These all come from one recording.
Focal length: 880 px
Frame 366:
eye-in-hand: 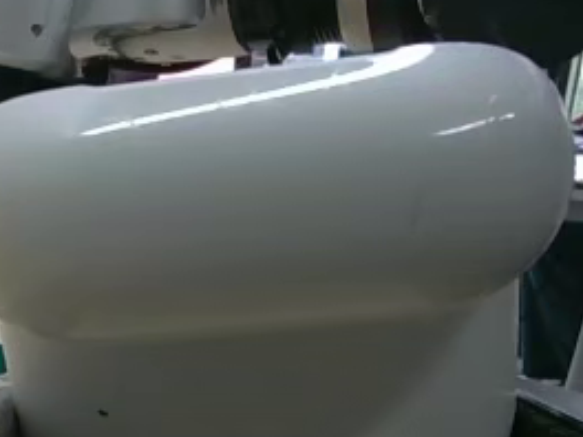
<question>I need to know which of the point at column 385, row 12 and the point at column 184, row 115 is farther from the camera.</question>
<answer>point at column 385, row 12</answer>
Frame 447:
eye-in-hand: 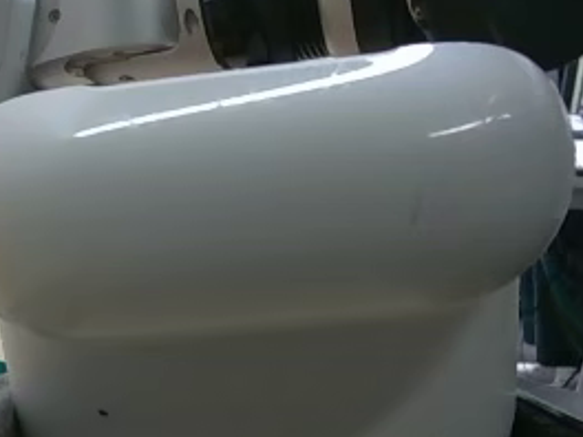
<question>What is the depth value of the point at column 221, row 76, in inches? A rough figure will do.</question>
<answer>3</answer>
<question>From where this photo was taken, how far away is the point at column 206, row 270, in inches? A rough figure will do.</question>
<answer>3</answer>
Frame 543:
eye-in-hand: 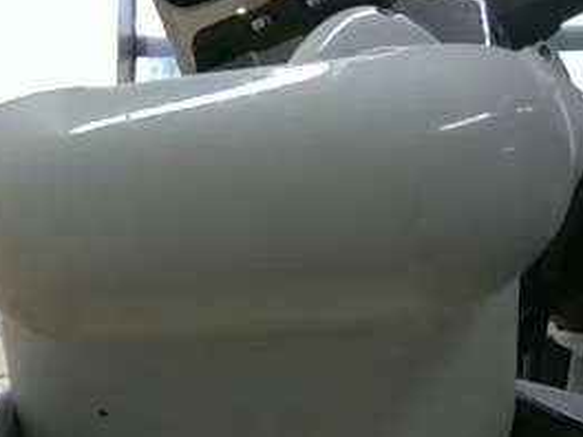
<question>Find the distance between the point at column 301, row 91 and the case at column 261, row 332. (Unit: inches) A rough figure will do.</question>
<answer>1</answer>
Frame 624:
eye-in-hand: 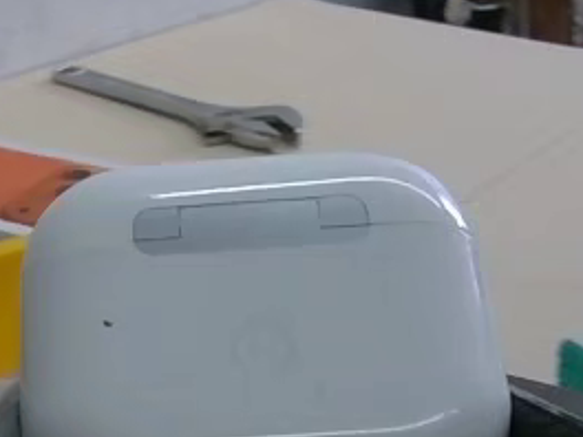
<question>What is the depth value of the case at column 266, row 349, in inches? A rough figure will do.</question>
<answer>4</answer>
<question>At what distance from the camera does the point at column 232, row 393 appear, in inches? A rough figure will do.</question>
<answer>4</answer>
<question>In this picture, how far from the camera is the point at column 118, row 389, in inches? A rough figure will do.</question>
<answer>3</answer>
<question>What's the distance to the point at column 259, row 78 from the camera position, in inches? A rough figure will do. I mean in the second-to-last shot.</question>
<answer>3</answer>
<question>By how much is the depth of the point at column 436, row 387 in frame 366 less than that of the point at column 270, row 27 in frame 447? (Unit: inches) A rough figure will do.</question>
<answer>9</answer>
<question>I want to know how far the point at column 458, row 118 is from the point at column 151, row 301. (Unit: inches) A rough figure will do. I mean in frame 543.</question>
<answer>1</answer>
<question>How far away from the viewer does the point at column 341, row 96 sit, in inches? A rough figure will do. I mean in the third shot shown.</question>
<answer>3</answer>
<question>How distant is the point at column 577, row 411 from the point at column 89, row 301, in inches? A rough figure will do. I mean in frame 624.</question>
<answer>2</answer>
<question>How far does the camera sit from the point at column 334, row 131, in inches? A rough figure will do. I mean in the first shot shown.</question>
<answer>3</answer>
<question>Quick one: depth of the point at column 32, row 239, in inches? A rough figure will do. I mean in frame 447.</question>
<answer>3</answer>
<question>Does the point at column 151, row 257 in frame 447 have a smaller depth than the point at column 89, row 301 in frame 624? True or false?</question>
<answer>True</answer>
